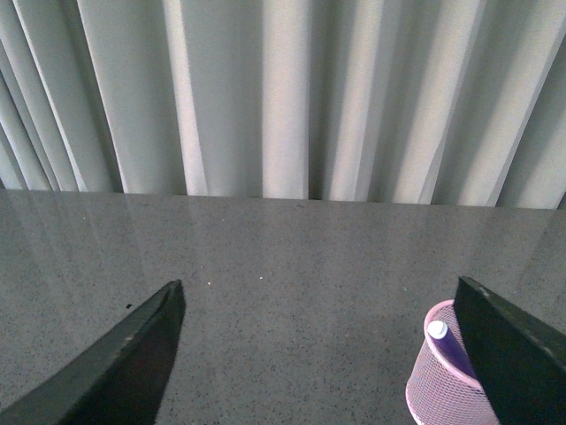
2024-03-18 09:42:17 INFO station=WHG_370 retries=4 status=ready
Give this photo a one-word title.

Tabletop

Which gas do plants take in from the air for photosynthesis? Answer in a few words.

Carbon dioxide

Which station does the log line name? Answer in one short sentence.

The station is WHG_370.

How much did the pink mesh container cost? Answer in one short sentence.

I can't tell its price from the photo.

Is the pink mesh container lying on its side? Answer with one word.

No

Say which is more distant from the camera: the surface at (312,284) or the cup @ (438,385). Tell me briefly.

The surface at (312,284) is deeper.

